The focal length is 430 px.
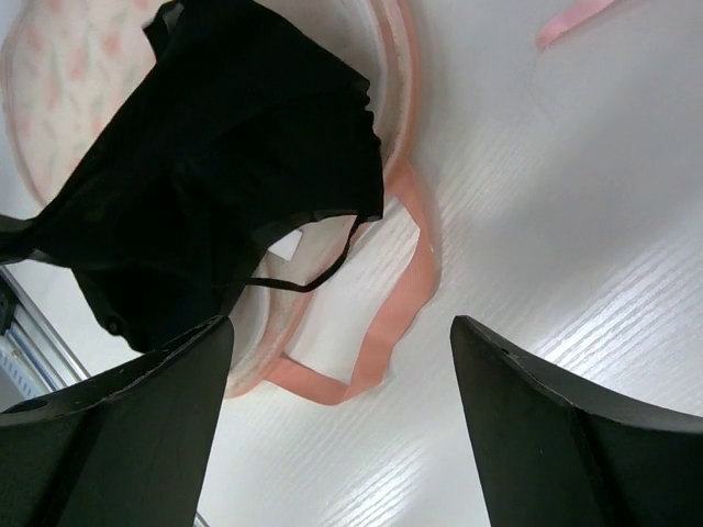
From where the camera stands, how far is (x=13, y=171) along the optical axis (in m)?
0.432

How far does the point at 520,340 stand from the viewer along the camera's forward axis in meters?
0.232

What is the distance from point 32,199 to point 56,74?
13.3cm

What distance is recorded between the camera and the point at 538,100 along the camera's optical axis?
0.204 m

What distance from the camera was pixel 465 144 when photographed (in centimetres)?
22.4

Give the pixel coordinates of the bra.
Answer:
[220,143]

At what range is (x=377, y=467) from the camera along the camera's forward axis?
29.7cm

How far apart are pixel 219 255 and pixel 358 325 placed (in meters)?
0.099

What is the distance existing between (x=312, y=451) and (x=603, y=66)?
299 millimetres

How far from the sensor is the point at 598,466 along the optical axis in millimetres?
63

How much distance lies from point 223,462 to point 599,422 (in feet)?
1.237

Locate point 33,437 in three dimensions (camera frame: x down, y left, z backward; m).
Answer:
(0.022, 0.041, -0.055)

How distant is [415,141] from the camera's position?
0.235 meters

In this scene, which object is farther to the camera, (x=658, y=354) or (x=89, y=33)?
(x=89, y=33)

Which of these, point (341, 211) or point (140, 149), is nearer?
point (140, 149)

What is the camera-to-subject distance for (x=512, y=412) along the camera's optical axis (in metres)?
0.096

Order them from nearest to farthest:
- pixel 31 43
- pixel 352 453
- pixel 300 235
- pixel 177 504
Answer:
pixel 177 504
pixel 300 235
pixel 352 453
pixel 31 43

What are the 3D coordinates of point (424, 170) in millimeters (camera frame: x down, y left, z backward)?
(-53, -40, -236)
